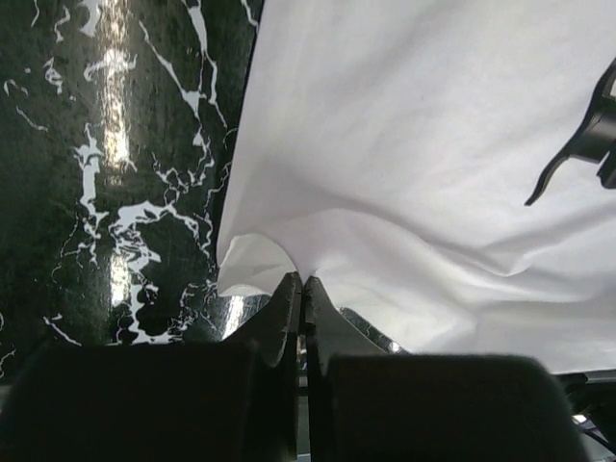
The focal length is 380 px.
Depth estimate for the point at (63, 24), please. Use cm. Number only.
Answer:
14.7
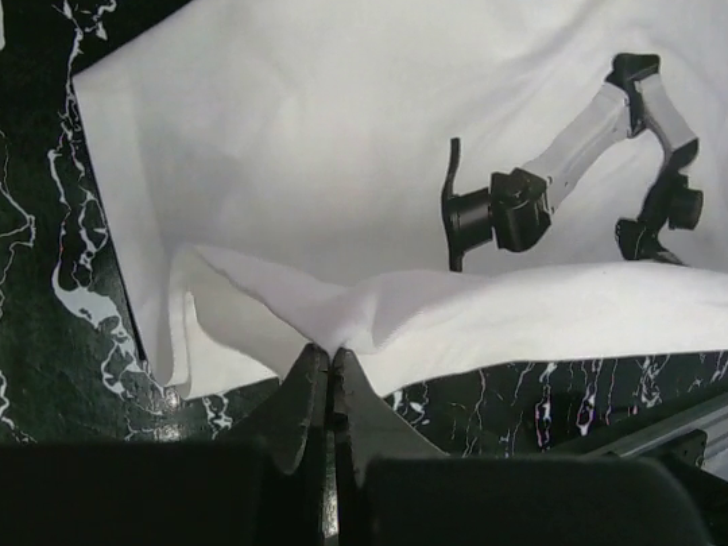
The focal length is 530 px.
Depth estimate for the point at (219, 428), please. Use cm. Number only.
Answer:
28.2
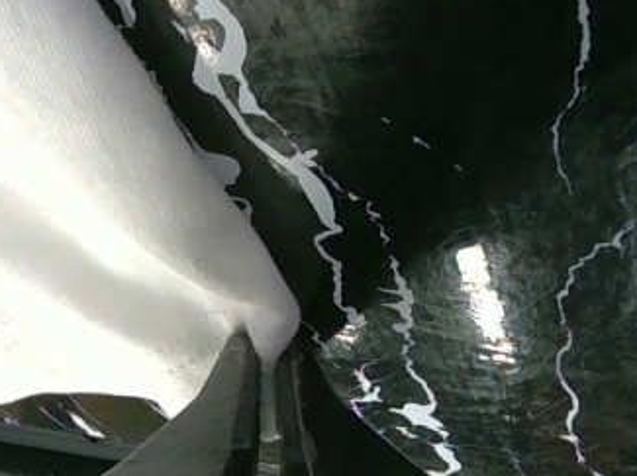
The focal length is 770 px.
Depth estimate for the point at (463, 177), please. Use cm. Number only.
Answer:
10.5
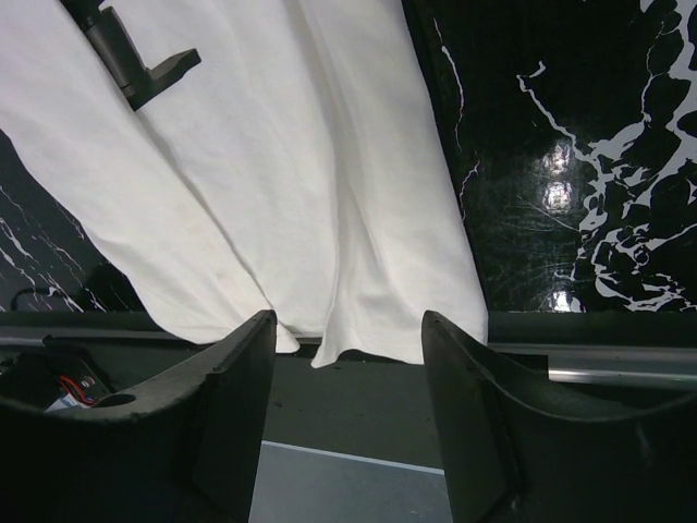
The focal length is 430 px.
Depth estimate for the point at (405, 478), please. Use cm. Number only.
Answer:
36.8
